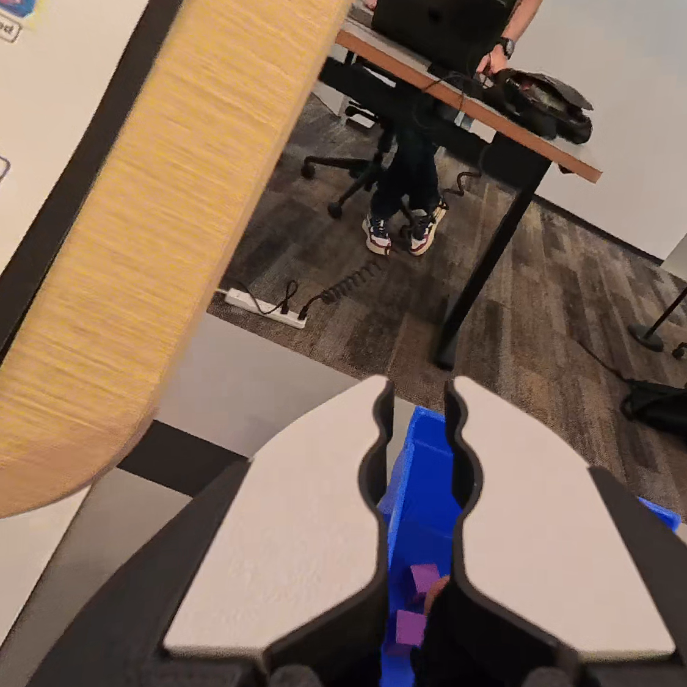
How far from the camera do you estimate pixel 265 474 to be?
0.304 ft

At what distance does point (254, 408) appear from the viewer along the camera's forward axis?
41.4 centimetres

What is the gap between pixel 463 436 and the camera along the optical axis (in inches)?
3.86

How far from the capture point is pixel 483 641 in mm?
64

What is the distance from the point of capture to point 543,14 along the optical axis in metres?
3.585

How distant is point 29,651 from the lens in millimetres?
246

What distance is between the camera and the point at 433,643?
281mm

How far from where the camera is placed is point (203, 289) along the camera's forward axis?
0.496 feet

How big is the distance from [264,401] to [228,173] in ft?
0.940

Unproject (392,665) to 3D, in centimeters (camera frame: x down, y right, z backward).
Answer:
(19.8, 3.1, -27.3)

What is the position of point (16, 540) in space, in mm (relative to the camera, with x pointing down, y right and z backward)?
(109, -170, -283)

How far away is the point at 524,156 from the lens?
1.364 meters
